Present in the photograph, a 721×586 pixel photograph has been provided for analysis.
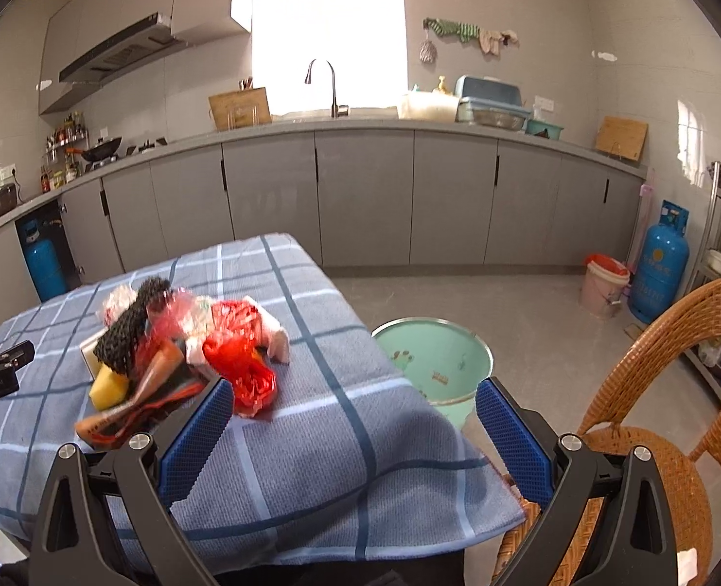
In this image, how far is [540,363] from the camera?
96.2cm

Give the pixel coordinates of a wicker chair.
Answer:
(667, 466)

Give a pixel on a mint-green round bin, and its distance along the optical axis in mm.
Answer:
(435,360), 590 mm

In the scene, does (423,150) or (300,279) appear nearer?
(300,279)

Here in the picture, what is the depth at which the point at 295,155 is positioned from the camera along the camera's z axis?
1.174 m

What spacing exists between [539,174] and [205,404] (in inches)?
63.22

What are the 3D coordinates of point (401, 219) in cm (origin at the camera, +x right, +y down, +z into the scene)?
(19.1, -33.7, 134.6)

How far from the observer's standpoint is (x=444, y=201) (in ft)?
4.280

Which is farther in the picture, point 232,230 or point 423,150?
point 232,230

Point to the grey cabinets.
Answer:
[363, 195]

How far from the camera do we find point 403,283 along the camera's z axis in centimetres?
146.4

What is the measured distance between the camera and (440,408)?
39.1 centimetres

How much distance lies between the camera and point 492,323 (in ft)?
3.885

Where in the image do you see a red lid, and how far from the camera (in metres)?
(609, 264), 1.147 metres

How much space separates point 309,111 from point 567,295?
1.799 m

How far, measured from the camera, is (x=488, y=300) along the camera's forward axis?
1.326 meters

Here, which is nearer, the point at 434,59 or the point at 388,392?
the point at 388,392

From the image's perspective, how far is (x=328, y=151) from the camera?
1175 mm

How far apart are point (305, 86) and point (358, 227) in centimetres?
98.0

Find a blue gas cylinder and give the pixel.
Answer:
(659, 273)

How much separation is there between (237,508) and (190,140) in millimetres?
1425

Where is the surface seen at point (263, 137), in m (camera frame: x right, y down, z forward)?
(-0.413, -0.672, 1.124)
